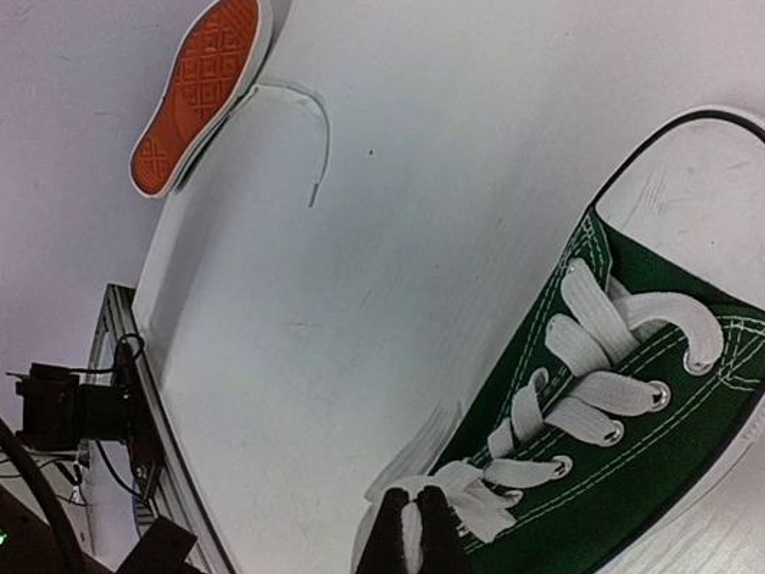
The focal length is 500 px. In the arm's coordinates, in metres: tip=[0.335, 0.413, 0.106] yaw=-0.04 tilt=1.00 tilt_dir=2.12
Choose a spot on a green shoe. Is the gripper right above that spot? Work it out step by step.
Green shoe: pixel (649, 364)
Spot straight below the gripper: (538, 473)
Error right in the picture ≈ 0.031 m
Error up in the picture ≈ 0.029 m
Picture right, in the arm's axes = (cos(yaw), sin(yaw)) = (cos(-0.04), sin(-0.04)) = (0.999, -0.040)
Picture up, in the arm's axes = (-sin(yaw), cos(yaw)) = (0.040, 0.999)
Move = error right · picture right + error up · picture up = 0.031 · (0.999, -0.040) + 0.029 · (0.040, 0.999) = (0.032, 0.028) m
Target = tip + move = (0.335, 0.413) + (0.032, 0.028) = (0.367, 0.441) m
Length of the move = √(0.032² + 0.028²) = 0.043 m
Lined up (within 0.02 m)? 0.043 ≥ 0.02, so no
